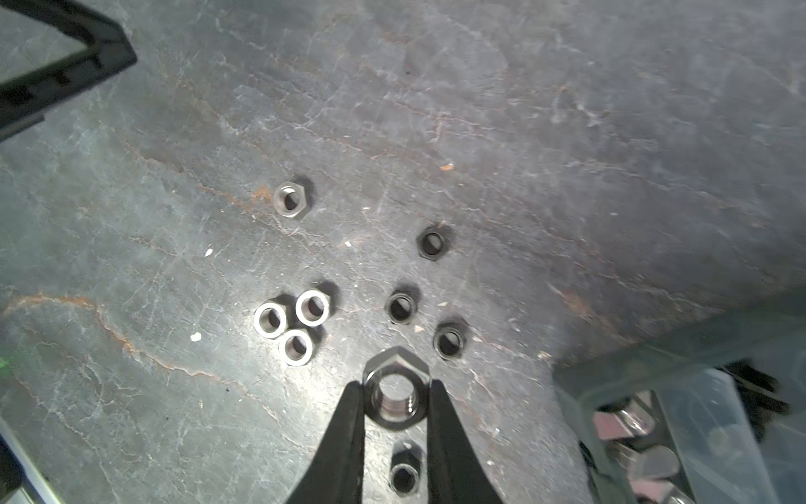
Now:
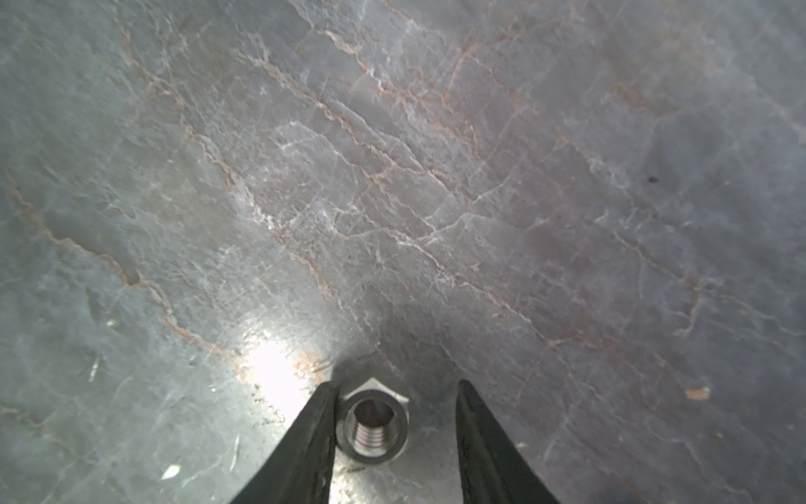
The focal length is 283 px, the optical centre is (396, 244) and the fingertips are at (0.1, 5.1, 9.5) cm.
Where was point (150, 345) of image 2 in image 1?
[192, 197]
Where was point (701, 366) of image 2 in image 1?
[446, 154]
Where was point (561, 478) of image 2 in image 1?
[388, 219]
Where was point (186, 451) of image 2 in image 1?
[214, 241]
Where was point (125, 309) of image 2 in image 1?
[179, 184]
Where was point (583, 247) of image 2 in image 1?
[379, 111]
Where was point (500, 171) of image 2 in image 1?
[336, 85]
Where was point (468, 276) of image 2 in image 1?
[329, 135]
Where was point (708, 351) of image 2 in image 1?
[448, 146]
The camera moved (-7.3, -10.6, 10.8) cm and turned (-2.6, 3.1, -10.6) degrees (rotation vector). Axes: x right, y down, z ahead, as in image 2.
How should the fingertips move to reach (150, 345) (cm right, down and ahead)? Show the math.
In image 1: (192, 197)
Lens distortion: small
With the camera's turn undone = (192, 197) rotated by (2.6, -3.1, 10.6) degrees = (179, 141)
Disparity in y = 141 - 345 = -204 px
Pixels from centre = 141 - 244 = -103 px
Depth = (focal length * move down - pixels from centre * move ahead) / disparity = (283 * (-10.6) - (-103) * 10.8) / (-204) = (-2999.8 - (-1112.4)) / (-204) = -1887.4 / (-204) = 9.3 cm
Right of the camera: about -8.1 cm
Down from the camera: about 3.1 cm
From the fingertips = (right, down, depth) - fingertips = (-8.1, 3.1, 9.3) - (0.1, 5.1, 9.5) = (-8.2, -2.0, -0.2) cm
Between the fingers? no
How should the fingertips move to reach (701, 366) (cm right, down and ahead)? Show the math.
In image 1: (446, 154)
Lens distortion: small
With the camera's turn undone = (446, 154) rotated by (2.6, -3.1, 10.6) degrees = (448, 150)
Disparity in x = 448 - 701 = -253 px
Pixels from centre = 448 - 396 = 52 px
Depth = (focal length * move right - pixels from centre * move ahead) / disparity = (283 * (-7.3) - 52 * 10.8) / (-253) = (-2065.9 - 561.6) / (-253) = -2627.5 / (-253) = 10.4 cm
Right of the camera: about 11.3 cm
Down from the camera: about 4.2 cm
From the fingertips = (right, down, depth) - fingertips = (11.3, 4.2, 10.4) - (0.1, 5.1, 9.5) = (11.2, -0.9, 0.9) cm
Between the fingers? no
